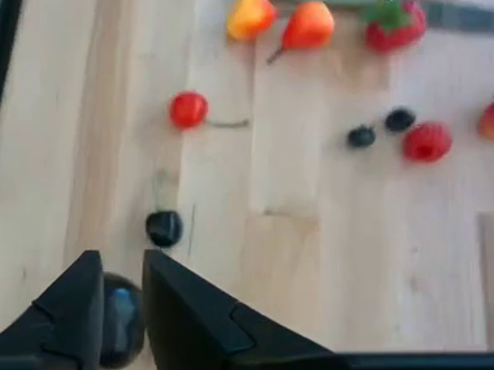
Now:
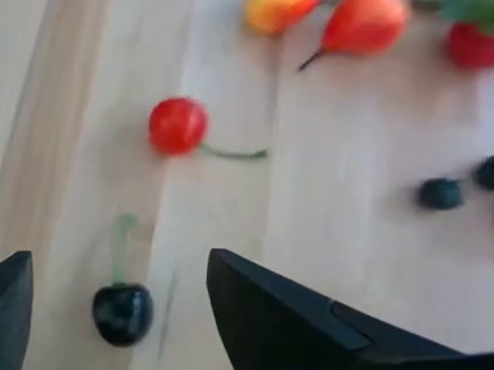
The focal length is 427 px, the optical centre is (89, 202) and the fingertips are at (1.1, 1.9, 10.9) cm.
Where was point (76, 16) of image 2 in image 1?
[111, 41]
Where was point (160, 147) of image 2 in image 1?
[178, 125]
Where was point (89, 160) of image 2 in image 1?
[132, 138]
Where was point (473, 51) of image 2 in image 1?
[380, 41]
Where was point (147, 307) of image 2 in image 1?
[179, 223]
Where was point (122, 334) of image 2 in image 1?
[165, 240]
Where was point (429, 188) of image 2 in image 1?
[353, 134]
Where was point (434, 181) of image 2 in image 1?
[356, 129]
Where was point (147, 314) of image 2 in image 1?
[179, 228]
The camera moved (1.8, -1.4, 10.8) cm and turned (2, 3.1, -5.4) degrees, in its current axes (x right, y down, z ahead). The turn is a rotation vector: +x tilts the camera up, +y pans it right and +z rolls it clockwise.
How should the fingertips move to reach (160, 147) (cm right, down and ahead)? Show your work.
Same point in image 1: (178, 125)
Lens distortion: small
Corrected for the turn = (178, 125) rotated by (-2, -3.1, 5.4) degrees = (160, 148)
Disparity in y = 148 − 147 = 1 px, too small to triangulate
Depth by eye ≈ 18.9 cm
Right of the camera = (x − centre x) × depth / focal length = (160 − 89) × 18.9 / 427 = 3.1 cm
Down from the camera = (y − centre y) × depth / focal length = (147 − 202) × 18.9 / 427 = -2.4 cm
Offset = (right, down, depth) − fingertips = (3.1, -2.4, 18.9) − (1.1, 1.9, 10.9) = (2.0, -4.3, 8.0) cm
Would closing now pinch that exact spot? no
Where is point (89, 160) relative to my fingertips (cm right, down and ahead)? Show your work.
Same point in image 1: (132, 138)
Lens distortion: small
Corrected for the turn = (132, 138) rotated by (-2, -3.1, 5.4) degrees = (114, 157)
Disparity in x = 114 − 89 = 25 px
Pixels from centre = 114 − 89 = 25 px
Depth = (focal length × move right − pixels from centre × move ahead) / disparity = (427 × 1.8 − 25 × 10.8) / 25 = (768.6 − 270) / 25 = 498.6 / 25 = 19.9 cm
Right of the camera = (x − centre x) × depth / focal length = (89 − 89) × 19.9 / 427 = 0.0 cm
Down from the camera = (y − centre y) × depth / focal length = (160 − 202) × 19.9 / 427 = -2.0 cm
Offset = (right, down, depth) − fingertips = (0.0, -2.0, 19.9) − (1.1, 1.9, 10.9) = (-1.1, -3.9, 9.0) cm
Would closing now pinch that exact spot? no
